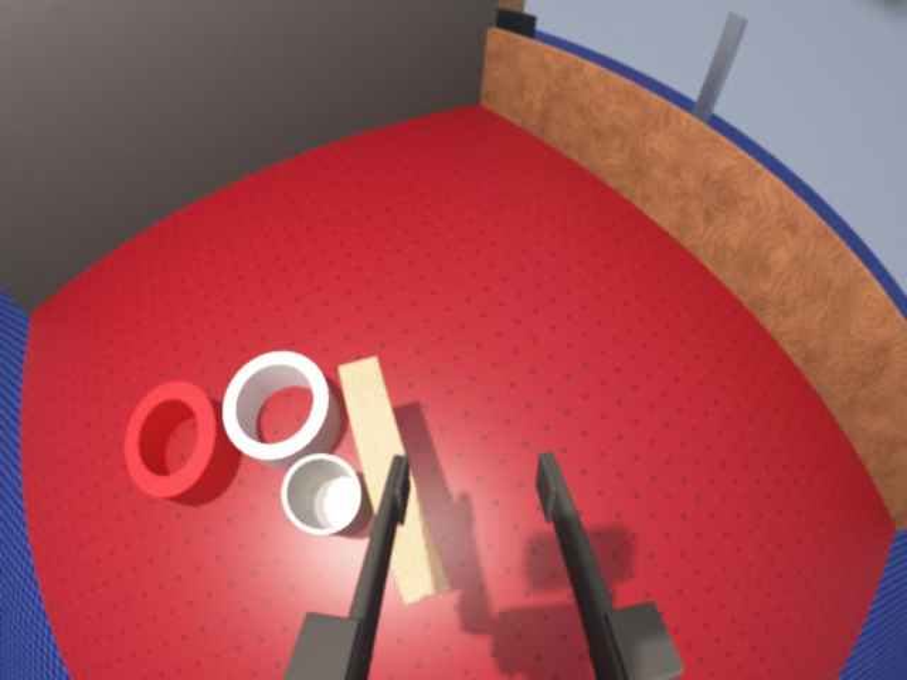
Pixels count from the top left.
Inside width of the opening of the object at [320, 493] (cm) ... 5.2
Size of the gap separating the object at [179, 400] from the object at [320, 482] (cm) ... 8.5
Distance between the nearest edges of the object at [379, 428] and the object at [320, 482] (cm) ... 0.9
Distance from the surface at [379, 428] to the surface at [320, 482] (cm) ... 11.5
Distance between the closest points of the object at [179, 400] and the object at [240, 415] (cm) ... 1.0
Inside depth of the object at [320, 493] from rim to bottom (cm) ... 6.8
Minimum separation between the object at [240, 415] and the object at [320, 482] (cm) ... 1.8
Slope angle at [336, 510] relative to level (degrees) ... 0
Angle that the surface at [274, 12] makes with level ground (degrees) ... 90
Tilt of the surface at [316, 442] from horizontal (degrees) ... 89
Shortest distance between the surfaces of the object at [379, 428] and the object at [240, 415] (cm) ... 2.2
